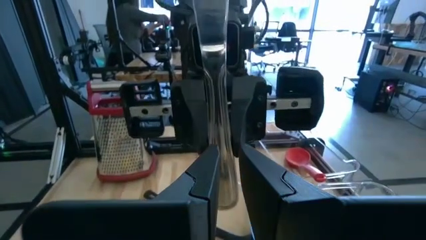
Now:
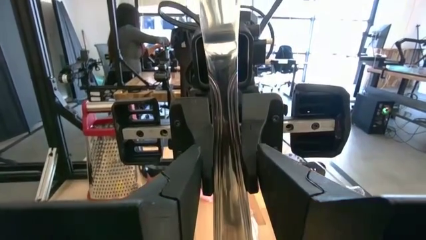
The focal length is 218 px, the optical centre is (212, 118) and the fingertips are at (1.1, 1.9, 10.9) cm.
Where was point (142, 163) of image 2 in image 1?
[146, 137]
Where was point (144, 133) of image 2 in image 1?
[148, 111]
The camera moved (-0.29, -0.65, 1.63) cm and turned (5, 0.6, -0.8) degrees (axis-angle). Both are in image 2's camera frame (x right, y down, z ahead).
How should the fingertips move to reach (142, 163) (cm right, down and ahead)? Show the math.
Match in image 1: (146, 137)
Lens distortion: small
Corrected for the turn = (146, 137) rotated by (-5, -0.6, 0.8) degrees = (142, 156)
Disparity in y = 156 − 163 = -7 px, too small to triangulate
Depth ≈ 19.3 cm
Right of the camera = (x − centre x) × depth ÷ focal length = (142 − 212) × 19.3 ÷ 218 = -6.2 cm
Down from the camera = (y − centre y) × depth ÷ focal length = (163 − 118) × 19.3 ÷ 218 = 4.0 cm
From the fingertips = (right, down, depth) − fingertips = (-6.2, 4.0, 19.3) − (1.1, 1.9, 10.9) = (-7.3, 2.1, 8.4) cm
Between the fingers? no
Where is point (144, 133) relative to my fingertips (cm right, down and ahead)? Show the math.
Match in image 1: (148, 111)
Lens distortion: small
Corrected for the turn = (148, 111) rotated by (-5, -0.6, 0.8) degrees = (145, 129)
Disparity in y = 129 − 133 = -4 px, too small to triangulate
Depth ≈ 17.9 cm
Right of the camera = (x − centre x) × depth ÷ focal length = (144 − 212) × 17.9 ÷ 218 = -5.6 cm
Down from the camera = (y − centre y) × depth ÷ focal length = (133 − 118) × 17.9 ÷ 218 = 1.2 cm
From the fingertips = (right, down, depth) − fingertips = (-5.6, 1.2, 17.9) − (1.1, 1.9, 10.9) = (-6.7, -0.7, 7.0) cm
Between the fingers? no
